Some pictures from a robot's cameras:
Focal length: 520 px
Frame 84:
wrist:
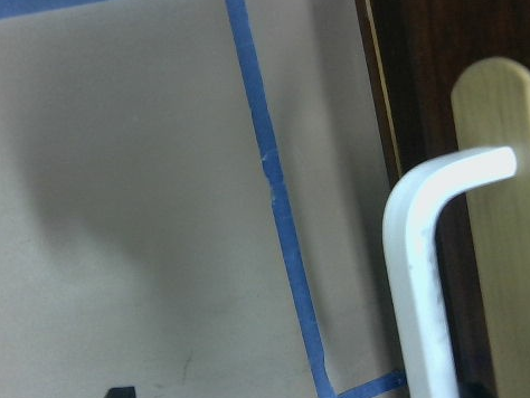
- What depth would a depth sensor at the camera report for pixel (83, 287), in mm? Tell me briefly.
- From the viewpoint of this photo, pixel (83, 287) is 251 mm away.
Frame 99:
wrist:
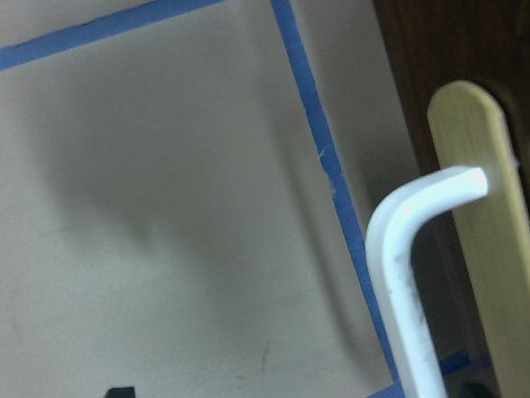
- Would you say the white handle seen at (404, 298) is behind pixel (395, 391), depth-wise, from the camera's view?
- no
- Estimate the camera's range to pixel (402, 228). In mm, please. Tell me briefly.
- Seen from the camera, pixel (402, 228) lies at a depth of 160 mm.
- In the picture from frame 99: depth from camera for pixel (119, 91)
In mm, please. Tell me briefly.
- The depth of pixel (119, 91) is 256 mm.
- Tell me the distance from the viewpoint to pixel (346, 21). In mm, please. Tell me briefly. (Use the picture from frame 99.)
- The distance from the camera to pixel (346, 21) is 278 mm.
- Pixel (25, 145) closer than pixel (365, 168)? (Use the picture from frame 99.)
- yes
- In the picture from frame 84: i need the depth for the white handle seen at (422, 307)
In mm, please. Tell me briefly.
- Along the camera's viewing axis, the white handle seen at (422, 307) is 160 mm out.
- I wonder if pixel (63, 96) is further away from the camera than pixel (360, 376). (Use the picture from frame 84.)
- no
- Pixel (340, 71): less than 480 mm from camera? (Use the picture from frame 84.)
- yes
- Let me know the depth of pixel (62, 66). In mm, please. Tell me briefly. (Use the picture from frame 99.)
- Pixel (62, 66) lies at roughly 250 mm from the camera.
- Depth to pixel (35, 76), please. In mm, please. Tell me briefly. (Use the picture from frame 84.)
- The estimated depth of pixel (35, 76) from the camera is 237 mm.
